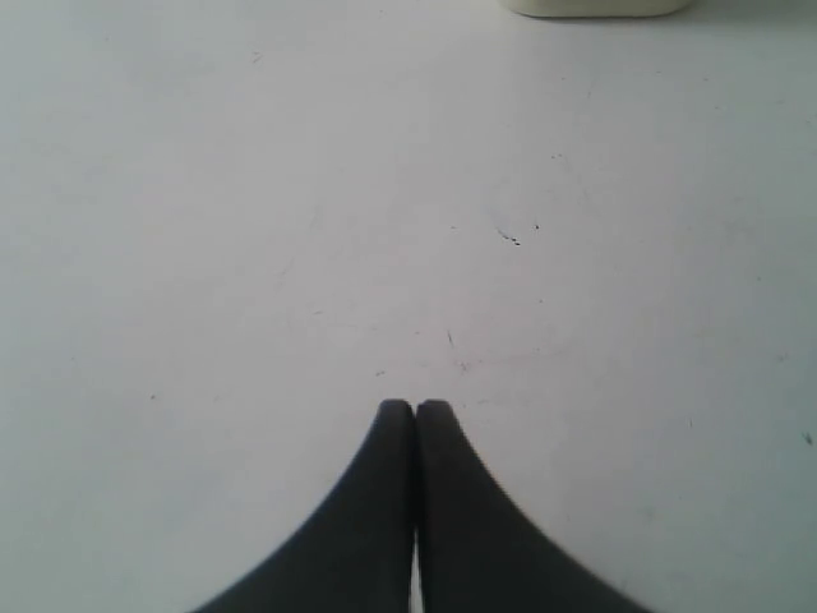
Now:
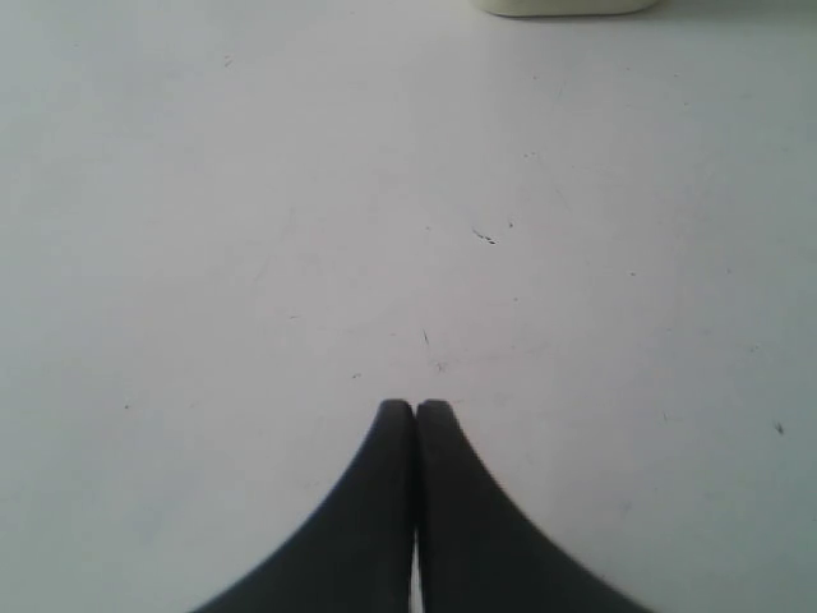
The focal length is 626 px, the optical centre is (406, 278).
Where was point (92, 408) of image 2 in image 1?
[119, 398]
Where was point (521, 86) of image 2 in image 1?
[548, 87]
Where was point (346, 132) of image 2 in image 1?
[372, 131]
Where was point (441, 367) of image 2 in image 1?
[462, 367]
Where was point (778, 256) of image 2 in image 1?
[807, 264]
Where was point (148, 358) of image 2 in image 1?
[174, 350]
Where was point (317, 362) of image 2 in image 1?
[339, 359]
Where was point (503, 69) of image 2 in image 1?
[531, 70]
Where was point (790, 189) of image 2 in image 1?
out of view
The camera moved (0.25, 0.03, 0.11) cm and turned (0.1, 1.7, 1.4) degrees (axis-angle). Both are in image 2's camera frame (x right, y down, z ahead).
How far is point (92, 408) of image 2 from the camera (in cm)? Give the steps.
In image 1: (119, 398)
Lens distortion: small
Without the rotation = (119, 398) rotated by (-0.1, -1.7, -1.4) degrees = (99, 408)
Shift in x = 99 - 92 = 7 px, too small to triangulate
Depth by eye ~ 27.4 cm
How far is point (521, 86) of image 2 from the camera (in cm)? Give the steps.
In image 1: (548, 87)
Lens distortion: small
Without the rotation = (548, 87) rotated by (-0.1, -1.7, -1.4) degrees = (524, 86)
Shift in x = 524 - 521 = 3 px, too small to triangulate
Depth by eye ~ 41.9 cm
